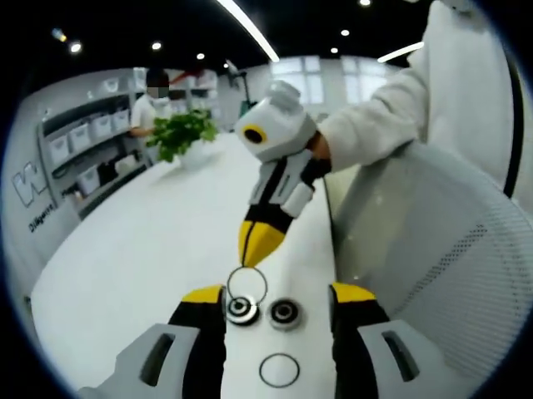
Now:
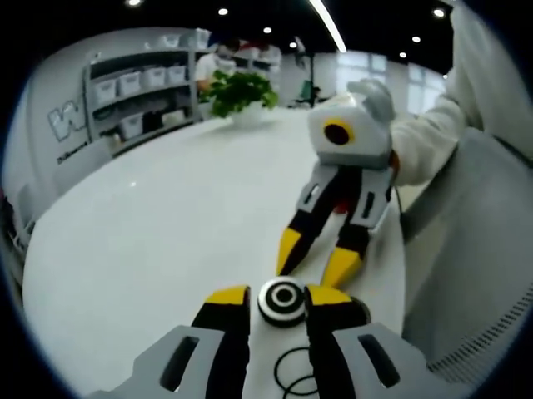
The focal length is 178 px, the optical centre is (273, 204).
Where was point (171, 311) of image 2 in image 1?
hidden
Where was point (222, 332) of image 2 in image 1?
[198, 329]
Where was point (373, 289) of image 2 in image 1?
[308, 289]
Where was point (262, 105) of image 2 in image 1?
[203, 141]
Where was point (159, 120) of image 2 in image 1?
[113, 169]
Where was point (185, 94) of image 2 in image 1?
[132, 137]
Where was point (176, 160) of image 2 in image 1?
[140, 215]
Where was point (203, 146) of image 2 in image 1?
[159, 196]
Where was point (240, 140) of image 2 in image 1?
[189, 182]
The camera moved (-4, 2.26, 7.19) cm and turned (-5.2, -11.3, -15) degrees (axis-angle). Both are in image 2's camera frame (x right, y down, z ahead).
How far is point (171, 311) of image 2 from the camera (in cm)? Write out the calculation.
Same point in image 1: hidden, so can't triangulate
Depth: about 12.8 cm
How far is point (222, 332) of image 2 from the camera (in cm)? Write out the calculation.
Same point in image 1: (198, 329)
Lens distortion: too large to triangulate
Depth: about 5.8 cm
